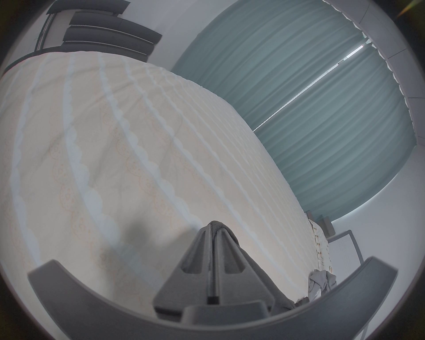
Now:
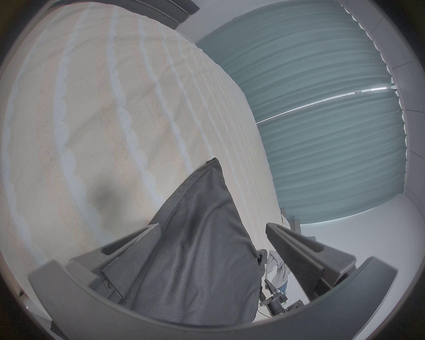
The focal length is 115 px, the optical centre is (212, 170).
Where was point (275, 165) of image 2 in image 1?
[287, 169]
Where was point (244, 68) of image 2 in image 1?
[224, 78]
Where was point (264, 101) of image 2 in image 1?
[255, 105]
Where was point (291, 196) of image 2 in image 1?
[314, 196]
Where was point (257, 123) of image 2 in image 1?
[255, 129]
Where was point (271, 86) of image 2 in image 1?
[257, 87]
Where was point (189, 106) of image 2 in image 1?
[129, 143]
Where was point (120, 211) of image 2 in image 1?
moved
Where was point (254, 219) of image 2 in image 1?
[283, 261]
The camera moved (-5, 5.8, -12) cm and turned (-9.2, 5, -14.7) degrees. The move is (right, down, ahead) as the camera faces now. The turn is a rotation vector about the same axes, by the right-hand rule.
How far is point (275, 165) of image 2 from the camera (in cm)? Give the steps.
In image 1: (287, 169)
Lens distortion: too large to triangulate
Depth by eye ~ 140.8 cm
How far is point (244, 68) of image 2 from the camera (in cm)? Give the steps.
In image 1: (224, 78)
Lens distortion: too large to triangulate
Depth by eye ~ 114.7 cm
